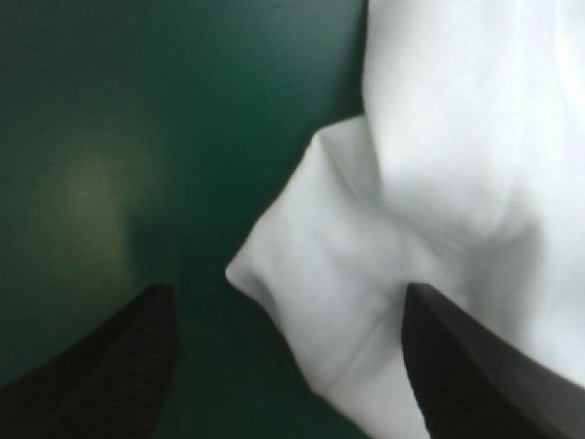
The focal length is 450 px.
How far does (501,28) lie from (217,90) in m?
0.074

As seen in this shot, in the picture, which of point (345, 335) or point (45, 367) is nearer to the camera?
point (45, 367)

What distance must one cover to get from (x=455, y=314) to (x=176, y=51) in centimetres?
9.3

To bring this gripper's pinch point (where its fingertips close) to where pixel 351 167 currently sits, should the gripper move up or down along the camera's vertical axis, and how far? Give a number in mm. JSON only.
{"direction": "up", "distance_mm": 39}

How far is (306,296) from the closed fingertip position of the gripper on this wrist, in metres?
0.006

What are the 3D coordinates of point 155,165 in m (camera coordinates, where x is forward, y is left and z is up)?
(0.123, 0.036, 0.009)

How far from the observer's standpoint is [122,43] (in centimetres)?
11.7

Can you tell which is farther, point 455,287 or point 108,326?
point 455,287

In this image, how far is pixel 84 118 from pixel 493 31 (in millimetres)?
107

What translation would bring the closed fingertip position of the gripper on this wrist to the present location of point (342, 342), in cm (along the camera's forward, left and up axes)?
(0.8, -1.3, -1.0)

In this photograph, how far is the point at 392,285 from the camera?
0.126m

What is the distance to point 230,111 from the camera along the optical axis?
121 mm

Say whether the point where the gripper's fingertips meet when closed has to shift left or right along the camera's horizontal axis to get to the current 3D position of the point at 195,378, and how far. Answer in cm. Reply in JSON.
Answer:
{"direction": "left", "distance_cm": 3.0}

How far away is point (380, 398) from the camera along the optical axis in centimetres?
13.1

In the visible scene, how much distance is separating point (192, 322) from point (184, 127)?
57 mm

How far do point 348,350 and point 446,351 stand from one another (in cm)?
4.2

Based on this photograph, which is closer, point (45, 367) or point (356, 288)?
point (45, 367)

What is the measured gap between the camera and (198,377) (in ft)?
0.448

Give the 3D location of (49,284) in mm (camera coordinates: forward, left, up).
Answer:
(129, 68, -25)

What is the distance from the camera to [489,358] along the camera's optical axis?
0.081m

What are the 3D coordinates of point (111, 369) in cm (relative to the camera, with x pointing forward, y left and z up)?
(8.0, 3.1, -3.1)

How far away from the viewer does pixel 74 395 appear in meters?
0.069

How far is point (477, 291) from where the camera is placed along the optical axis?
0.127m

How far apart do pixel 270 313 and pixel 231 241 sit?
0.023 meters

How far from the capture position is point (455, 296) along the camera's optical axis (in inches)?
5.10
